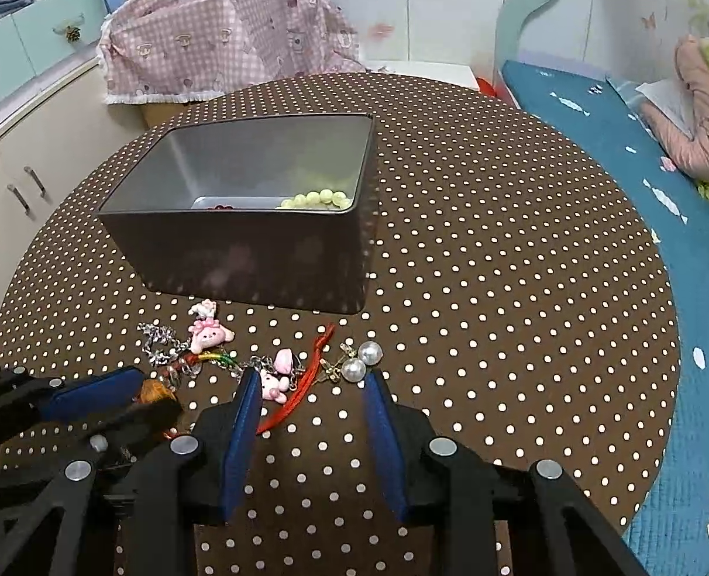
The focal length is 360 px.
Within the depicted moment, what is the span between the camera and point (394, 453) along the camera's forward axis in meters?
0.08

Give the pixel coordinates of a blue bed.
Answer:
(663,189)

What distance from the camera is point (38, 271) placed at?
9.15 inches

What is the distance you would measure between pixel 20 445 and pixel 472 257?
31.2cm

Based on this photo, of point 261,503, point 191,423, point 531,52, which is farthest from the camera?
point 531,52

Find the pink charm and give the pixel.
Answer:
[269, 380]

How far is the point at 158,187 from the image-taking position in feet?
0.69

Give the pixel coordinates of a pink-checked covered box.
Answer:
[230,48]

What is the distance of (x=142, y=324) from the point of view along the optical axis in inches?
7.48

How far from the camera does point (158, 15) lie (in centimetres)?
67.8

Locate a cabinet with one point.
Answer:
[8, 165]

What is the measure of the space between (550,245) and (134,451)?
0.857ft

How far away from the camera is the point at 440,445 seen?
0.253 ft

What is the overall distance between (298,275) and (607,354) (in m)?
0.18

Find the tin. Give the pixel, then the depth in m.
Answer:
(254,253), 0.164 m

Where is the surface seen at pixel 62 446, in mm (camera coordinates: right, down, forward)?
(-163, 92, 140)

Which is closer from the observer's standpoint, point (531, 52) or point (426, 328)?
point (426, 328)

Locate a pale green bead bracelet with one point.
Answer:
(318, 199)

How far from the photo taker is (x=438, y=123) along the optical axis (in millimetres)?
322

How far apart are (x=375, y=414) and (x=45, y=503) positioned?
0.293 feet

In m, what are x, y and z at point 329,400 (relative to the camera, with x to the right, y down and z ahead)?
(-0.011, 0.052, 0.163)

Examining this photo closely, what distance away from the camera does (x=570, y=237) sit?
0.717 ft

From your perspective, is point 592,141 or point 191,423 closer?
point 191,423
